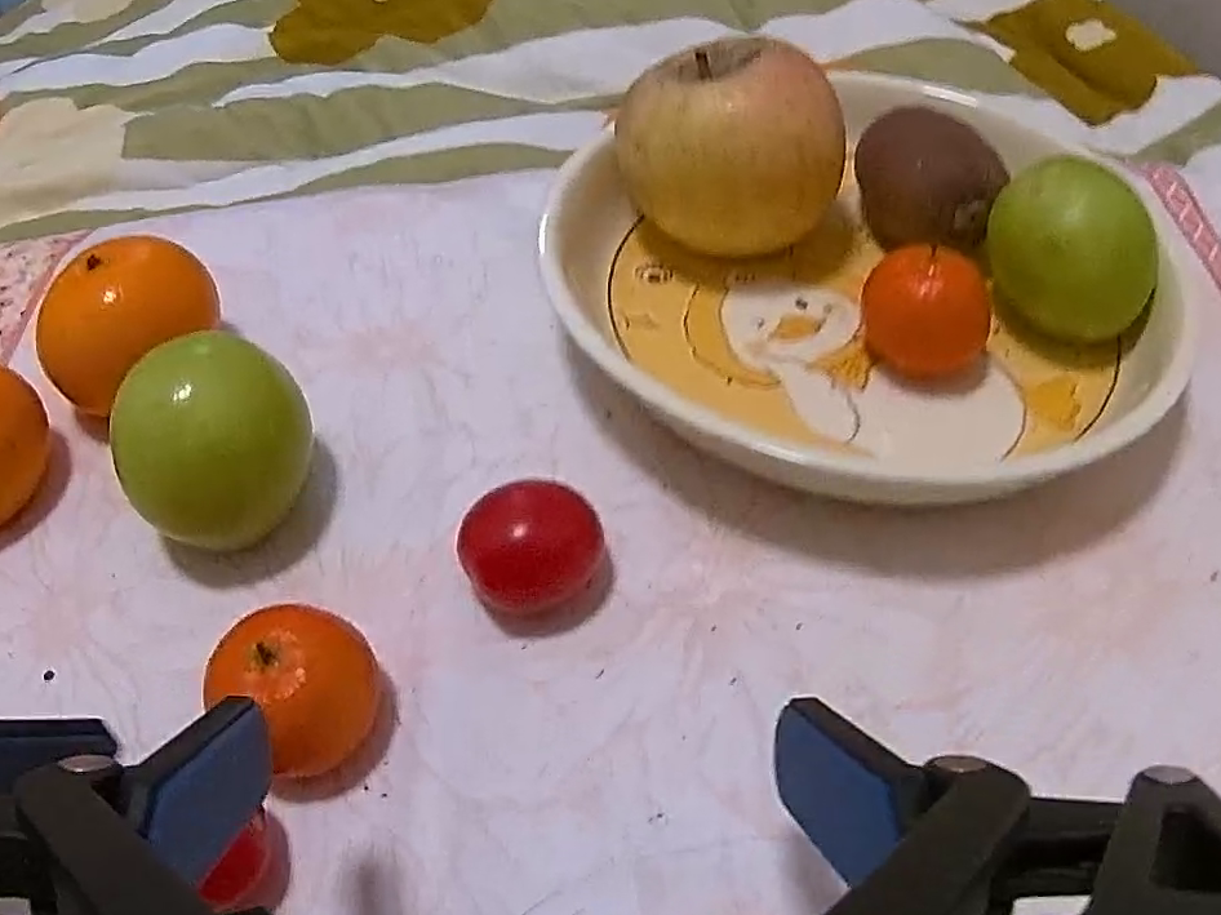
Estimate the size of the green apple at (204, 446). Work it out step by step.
Real size ~ 5.2 cm
Edges: (144, 516), (278, 361)
Size in the image = sqrt((278 - 144)**2 + (516 - 361)**2) = 205 px
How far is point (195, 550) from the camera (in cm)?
25.3
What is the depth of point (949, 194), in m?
0.260
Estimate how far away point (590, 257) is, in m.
0.286
